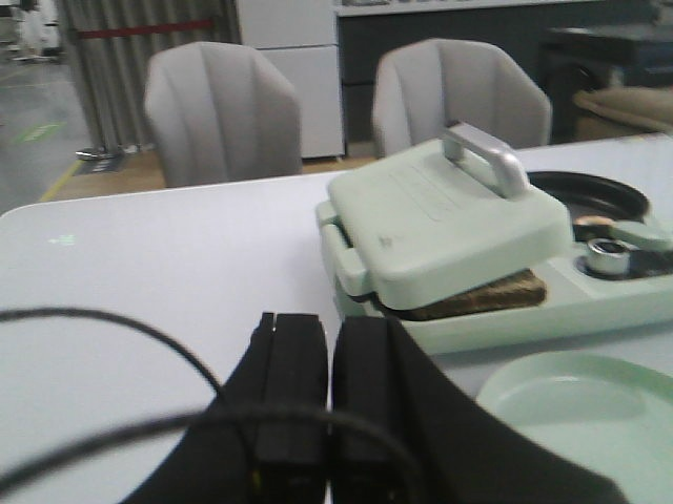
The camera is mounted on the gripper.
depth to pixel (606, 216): 0.576 meters
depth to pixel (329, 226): 0.532 meters
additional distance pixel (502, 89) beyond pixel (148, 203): 0.561 meters
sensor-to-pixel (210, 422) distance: 0.070 meters
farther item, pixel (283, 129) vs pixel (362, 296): Pixel (283, 129)
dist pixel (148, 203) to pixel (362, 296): 0.519 meters
